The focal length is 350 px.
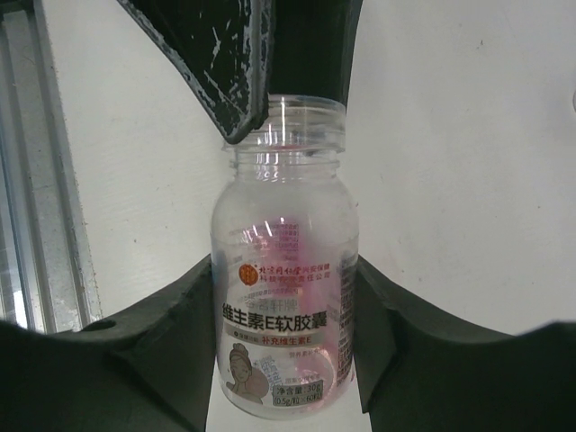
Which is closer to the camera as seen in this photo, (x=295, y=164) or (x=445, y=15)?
(x=295, y=164)

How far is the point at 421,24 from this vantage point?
348 millimetres

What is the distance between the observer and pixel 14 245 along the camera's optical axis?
0.30 metres

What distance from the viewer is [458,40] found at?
1.135 ft

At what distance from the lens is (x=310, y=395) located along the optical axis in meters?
0.11

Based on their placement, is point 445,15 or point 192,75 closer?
point 192,75

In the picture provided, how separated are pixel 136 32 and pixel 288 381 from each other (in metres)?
0.36

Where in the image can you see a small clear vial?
(283,270)

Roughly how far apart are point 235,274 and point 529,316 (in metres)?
0.30

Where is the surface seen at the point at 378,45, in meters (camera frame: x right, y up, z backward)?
(0.088, 0.171, -0.343)

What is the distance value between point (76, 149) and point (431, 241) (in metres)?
0.33

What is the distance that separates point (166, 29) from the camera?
0.09 metres

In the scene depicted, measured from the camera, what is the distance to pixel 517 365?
4.2 centimetres

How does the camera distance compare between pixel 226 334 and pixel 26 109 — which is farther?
pixel 26 109

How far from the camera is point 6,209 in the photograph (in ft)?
1.01

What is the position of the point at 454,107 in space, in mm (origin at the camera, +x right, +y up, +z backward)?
(158, 106, -333)

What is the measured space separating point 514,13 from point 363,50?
6.43 inches

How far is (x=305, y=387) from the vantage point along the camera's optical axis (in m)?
0.11
